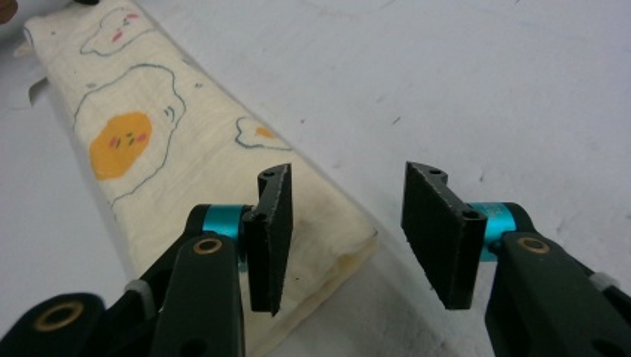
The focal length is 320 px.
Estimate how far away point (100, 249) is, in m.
0.153
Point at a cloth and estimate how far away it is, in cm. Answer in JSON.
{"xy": [180, 149], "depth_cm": 15.4}
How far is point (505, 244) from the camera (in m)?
0.066
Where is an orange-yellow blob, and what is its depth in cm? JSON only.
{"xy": [119, 145], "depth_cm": 17.3}
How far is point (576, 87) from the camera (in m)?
0.124
